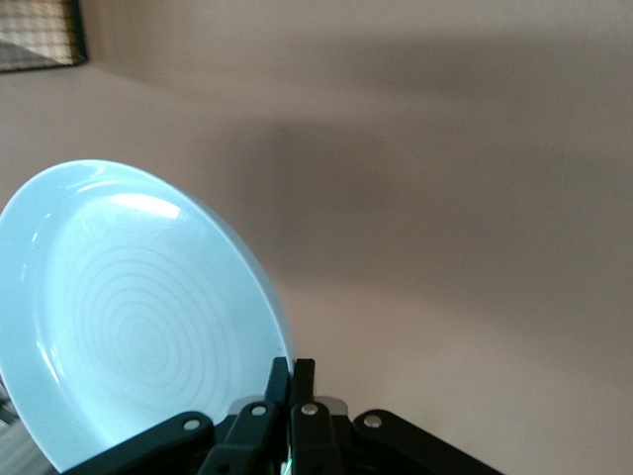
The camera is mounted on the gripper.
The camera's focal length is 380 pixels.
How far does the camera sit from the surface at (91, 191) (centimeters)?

about 17.5 cm

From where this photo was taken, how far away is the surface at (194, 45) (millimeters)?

about 364 mm

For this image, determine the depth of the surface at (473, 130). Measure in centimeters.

about 29.2 cm

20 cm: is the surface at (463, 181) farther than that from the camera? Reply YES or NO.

YES

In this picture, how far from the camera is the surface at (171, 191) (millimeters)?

about 153 mm

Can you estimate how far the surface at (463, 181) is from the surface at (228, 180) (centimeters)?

about 24.5 cm

